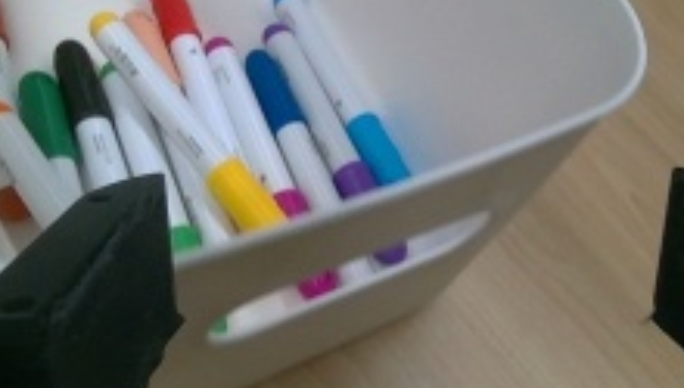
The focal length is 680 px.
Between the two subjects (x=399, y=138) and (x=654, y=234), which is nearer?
(x=399, y=138)

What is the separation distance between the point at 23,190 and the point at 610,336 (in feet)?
0.818

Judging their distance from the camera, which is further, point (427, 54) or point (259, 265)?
point (427, 54)

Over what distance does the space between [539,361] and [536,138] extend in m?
0.164

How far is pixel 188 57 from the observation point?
0.299 m

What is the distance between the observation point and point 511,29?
0.226m

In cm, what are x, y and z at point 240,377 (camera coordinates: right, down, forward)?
(-3.3, 6.0, 22.4)

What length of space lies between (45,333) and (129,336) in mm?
19

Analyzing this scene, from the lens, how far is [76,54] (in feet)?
0.945

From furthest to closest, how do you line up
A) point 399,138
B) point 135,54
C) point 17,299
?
point 399,138, point 135,54, point 17,299

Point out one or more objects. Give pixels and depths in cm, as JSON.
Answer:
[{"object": "markers", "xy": [216, 122], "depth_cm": 28.6}]

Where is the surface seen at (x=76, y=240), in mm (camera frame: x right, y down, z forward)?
(-30, 5, 78)

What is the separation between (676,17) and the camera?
427 mm

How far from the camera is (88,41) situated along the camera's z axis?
12.48 inches

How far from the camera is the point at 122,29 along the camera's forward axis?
11.14 inches

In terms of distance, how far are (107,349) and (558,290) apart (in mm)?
262

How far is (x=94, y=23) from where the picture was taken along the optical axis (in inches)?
11.22

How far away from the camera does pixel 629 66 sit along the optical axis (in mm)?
175
